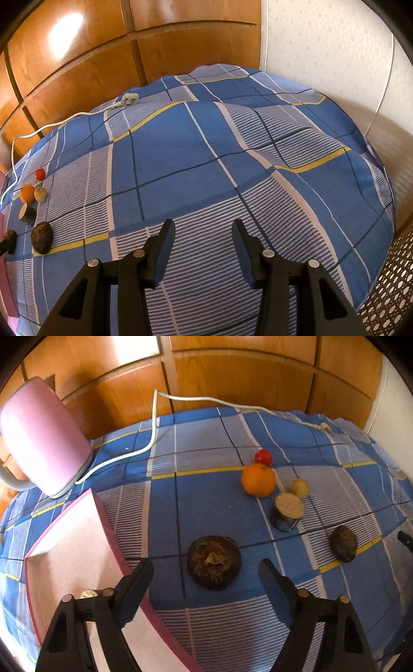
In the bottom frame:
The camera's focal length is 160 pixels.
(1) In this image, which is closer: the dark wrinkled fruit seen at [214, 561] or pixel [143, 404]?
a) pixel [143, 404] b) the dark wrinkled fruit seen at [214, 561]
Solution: b) the dark wrinkled fruit seen at [214, 561]
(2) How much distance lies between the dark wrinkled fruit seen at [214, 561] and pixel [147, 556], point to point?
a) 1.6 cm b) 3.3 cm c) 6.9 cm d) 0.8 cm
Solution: c) 6.9 cm
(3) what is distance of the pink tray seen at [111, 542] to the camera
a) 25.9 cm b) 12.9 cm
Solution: b) 12.9 cm
